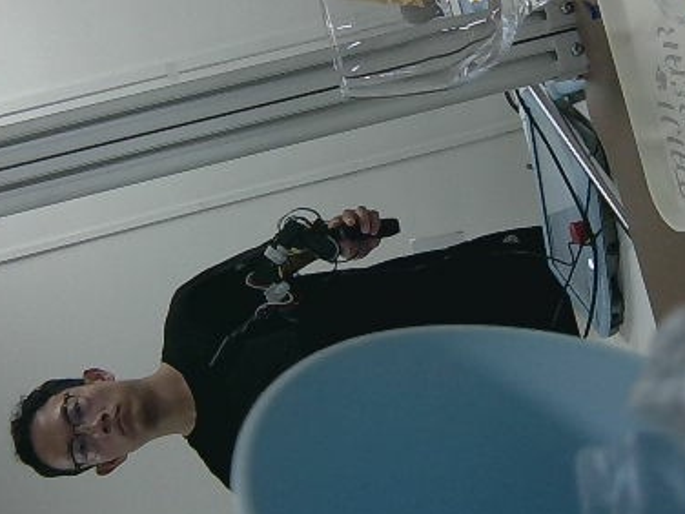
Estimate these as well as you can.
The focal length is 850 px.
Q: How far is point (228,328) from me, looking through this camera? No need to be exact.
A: About 1715 millimeters
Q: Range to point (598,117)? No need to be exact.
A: About 633 millimeters
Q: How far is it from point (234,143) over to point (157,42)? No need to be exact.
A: About 2058 millimeters
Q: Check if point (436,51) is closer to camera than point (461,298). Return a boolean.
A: True
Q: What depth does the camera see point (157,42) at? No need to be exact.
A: About 2556 millimeters
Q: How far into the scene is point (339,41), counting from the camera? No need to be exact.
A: About 436 millimeters
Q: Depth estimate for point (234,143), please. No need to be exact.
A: About 631 millimeters
